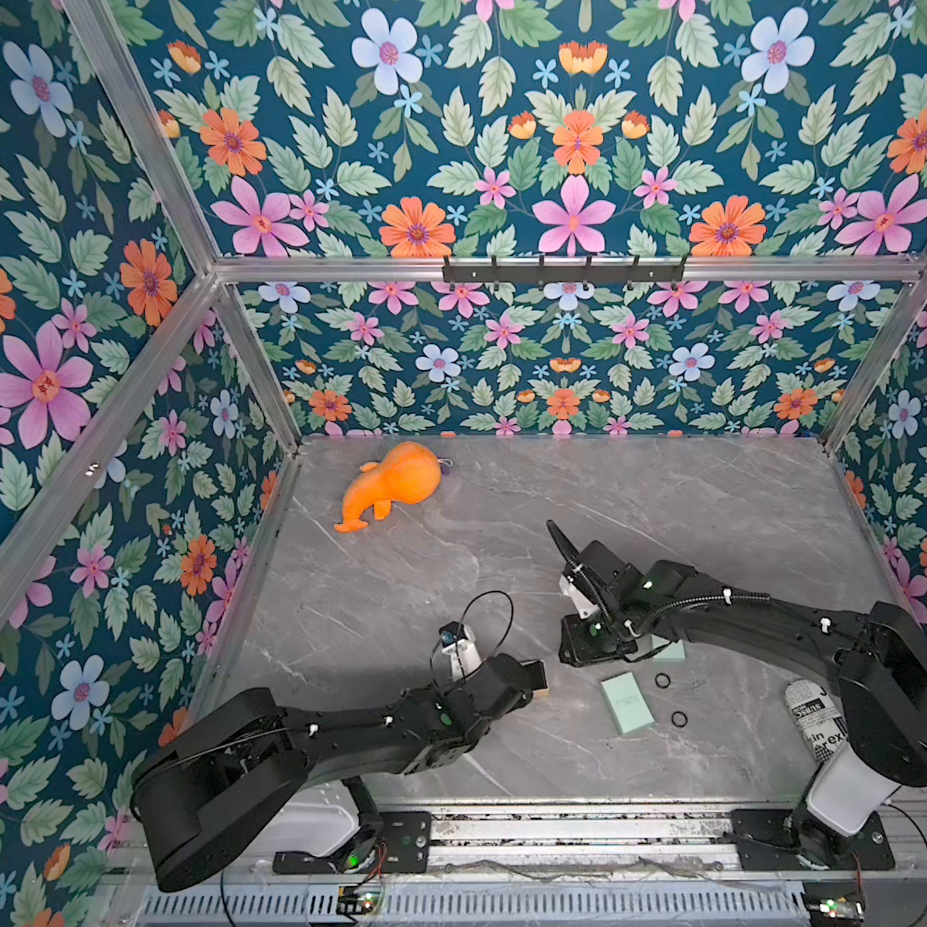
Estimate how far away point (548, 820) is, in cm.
78.0
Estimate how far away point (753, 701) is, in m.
0.88
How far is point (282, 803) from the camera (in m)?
0.44
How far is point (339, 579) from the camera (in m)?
1.01
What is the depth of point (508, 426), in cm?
124.0
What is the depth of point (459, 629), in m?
0.80
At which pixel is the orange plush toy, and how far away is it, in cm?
(410, 473), 108.3 cm
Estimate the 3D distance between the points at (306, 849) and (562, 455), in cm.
82.0
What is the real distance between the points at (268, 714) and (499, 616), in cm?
52.4
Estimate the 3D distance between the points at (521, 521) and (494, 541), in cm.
6.6
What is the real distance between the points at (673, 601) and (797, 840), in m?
0.40
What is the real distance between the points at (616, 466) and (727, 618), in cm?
65.9
